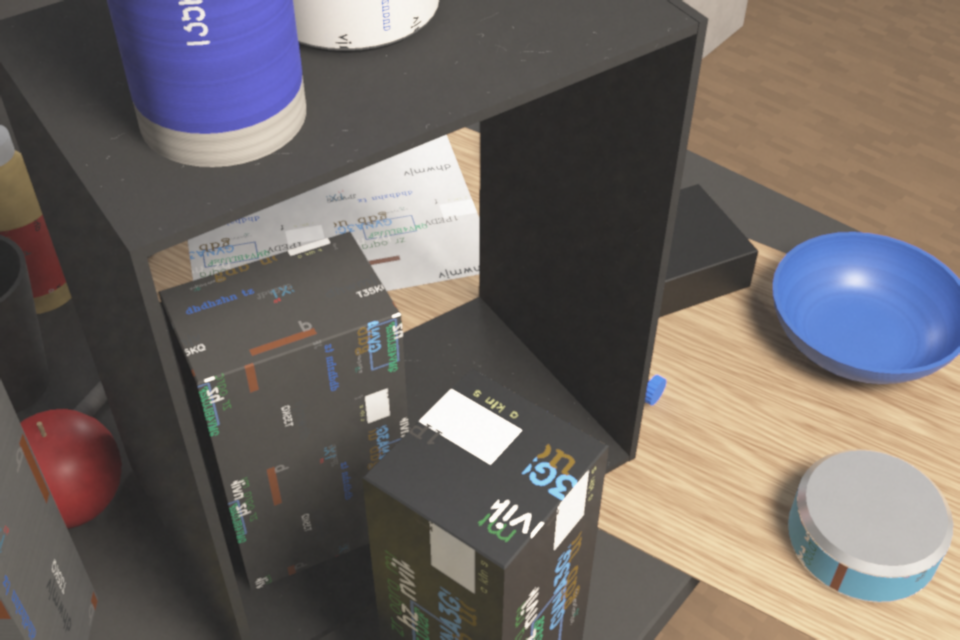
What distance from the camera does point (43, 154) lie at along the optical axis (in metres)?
0.480

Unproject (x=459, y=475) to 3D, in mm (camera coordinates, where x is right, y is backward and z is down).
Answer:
(-8, -474, 62)

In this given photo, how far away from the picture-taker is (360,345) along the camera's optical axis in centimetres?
55.6

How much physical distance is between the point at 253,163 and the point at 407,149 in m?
0.057

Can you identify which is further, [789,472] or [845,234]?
[845,234]

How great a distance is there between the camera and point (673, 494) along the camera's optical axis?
70.5 cm

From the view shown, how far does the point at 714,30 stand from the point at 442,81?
208.6cm

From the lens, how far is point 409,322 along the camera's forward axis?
0.801 m

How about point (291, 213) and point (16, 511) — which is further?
point (291, 213)

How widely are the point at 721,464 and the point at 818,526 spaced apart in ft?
0.280

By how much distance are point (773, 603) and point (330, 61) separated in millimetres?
387

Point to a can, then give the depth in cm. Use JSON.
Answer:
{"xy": [870, 525], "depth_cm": 64.9}

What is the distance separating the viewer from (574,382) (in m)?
0.740

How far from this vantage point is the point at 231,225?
34.11 inches

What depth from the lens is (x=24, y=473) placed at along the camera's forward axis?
548 mm

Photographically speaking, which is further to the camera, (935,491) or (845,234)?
(845,234)

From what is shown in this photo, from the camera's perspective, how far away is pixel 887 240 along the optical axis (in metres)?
0.804

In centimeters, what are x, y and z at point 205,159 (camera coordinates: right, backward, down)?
(-9.9, -42.9, -5.8)
